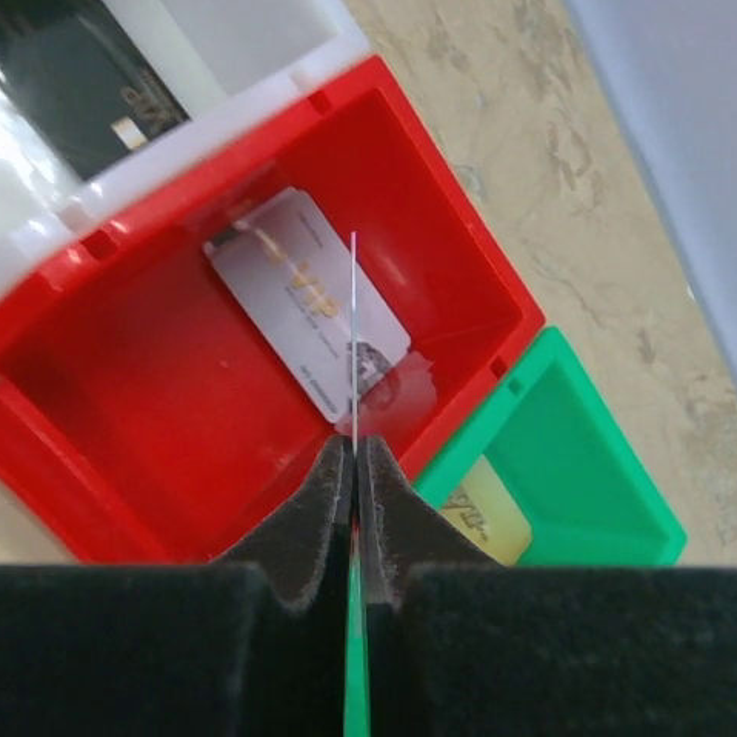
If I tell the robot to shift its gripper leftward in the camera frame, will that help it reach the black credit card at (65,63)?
Yes.
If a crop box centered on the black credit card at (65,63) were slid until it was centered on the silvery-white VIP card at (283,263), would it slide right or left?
Right.
